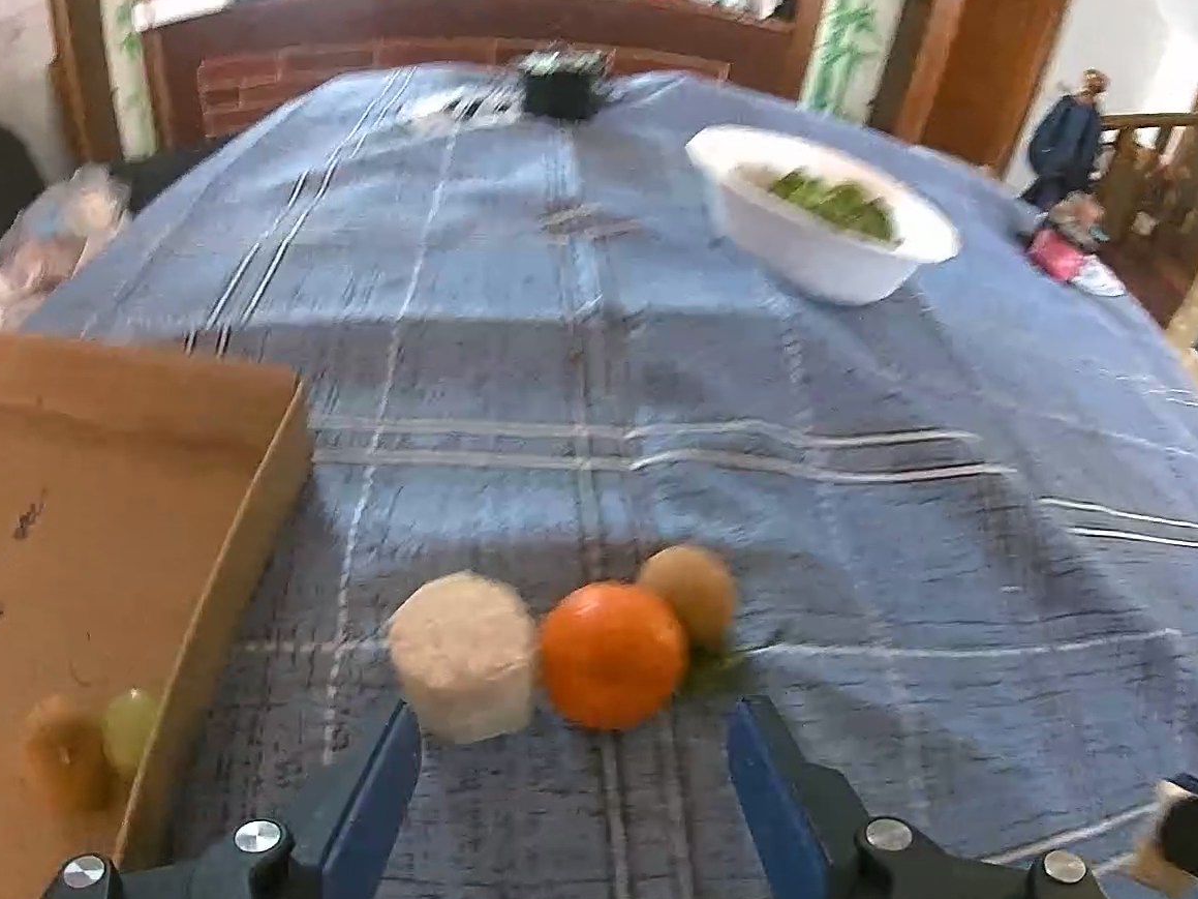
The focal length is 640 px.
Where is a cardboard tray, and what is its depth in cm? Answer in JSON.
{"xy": [37, 517], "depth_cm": 16.0}
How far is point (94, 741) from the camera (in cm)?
11.4
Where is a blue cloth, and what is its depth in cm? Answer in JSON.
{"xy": [1025, 592], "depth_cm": 19.7}
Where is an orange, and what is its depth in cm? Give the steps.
Location: (612, 649)
Endpoints: (614, 582), (614, 729)
Apparent size = 729 − 582 = 147 px
Actual size ≈ 3.5 cm
Depth = focal length × actual size ÷ apparent size = 640 × 3.5 ÷ 147 = 15.2 cm
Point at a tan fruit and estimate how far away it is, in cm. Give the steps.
Location: (693, 578)
Endpoints: (661, 550), (729, 627)
Apparent size = √((729 − 661)² + (627 − 550)²) = 103 px
Actual size ≈ 2.7 cm
Depth = focal length × actual size ÷ apparent size = 640 × 2.7 ÷ 103 = 16.8 cm
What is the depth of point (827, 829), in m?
0.07
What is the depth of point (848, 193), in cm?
28.0
